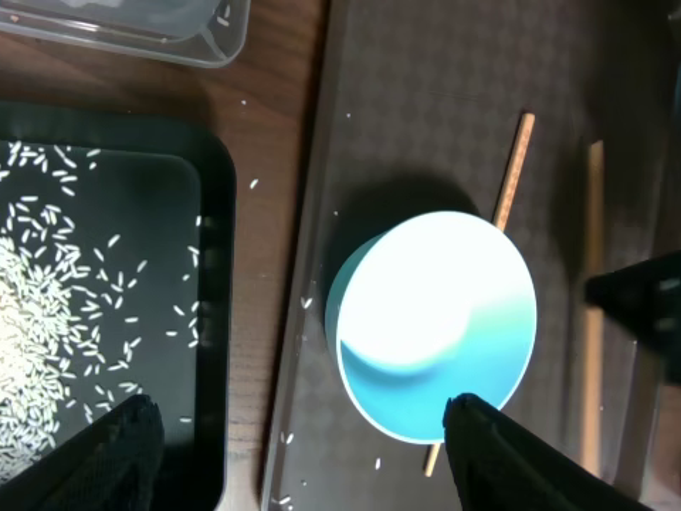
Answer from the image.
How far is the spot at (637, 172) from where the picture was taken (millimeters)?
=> 360 millimeters
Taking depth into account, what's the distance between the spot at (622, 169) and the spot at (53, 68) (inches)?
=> 14.6 inches
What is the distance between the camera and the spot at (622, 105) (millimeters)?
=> 349 millimeters
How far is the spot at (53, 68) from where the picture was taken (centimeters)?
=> 20.0 centimeters
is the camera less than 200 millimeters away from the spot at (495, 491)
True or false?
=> True
